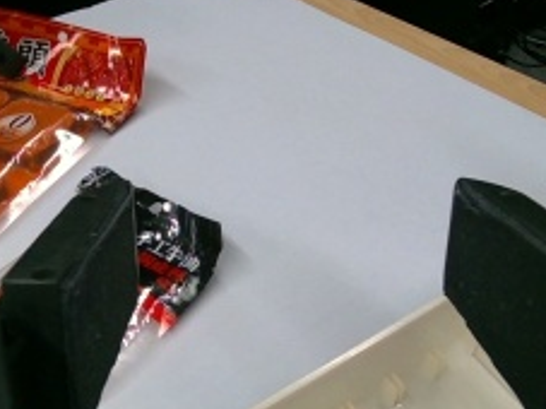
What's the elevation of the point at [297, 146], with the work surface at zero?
Its height is 0.0 centimetres.
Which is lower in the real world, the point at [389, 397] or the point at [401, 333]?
The point at [389, 397] is lower.
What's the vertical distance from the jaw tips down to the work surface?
I'd estimate 16.6 centimetres.
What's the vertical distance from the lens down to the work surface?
It's 24.7 centimetres up.
